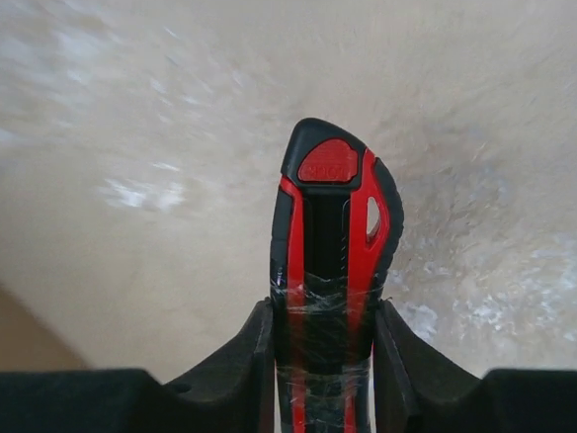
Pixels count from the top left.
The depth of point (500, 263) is 195mm.
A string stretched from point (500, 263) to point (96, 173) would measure 208mm.
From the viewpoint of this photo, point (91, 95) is 226mm away.
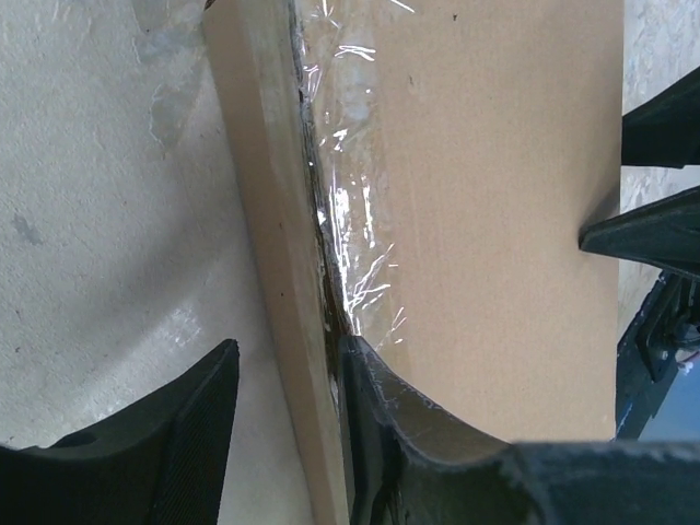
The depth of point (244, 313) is 194mm.
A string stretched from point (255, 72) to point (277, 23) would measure 22mm.
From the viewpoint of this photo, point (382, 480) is 74mm away.
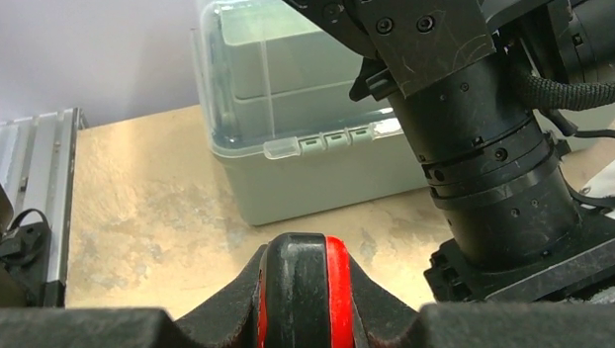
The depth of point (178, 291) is 363mm.
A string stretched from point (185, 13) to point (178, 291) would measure 334mm.
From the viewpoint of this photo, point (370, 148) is 350mm away.
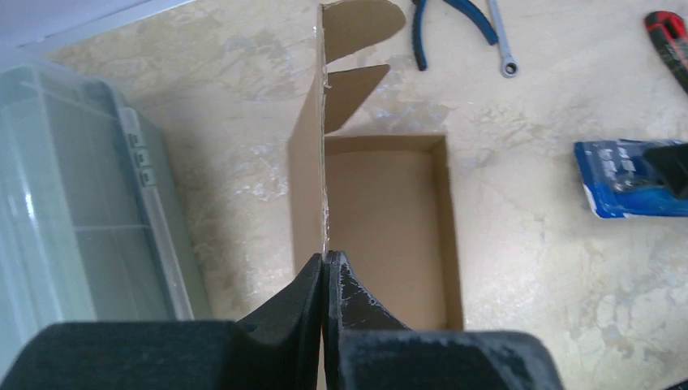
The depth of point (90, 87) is 323mm.
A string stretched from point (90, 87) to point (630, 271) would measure 653mm.
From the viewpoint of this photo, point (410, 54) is 466mm away.
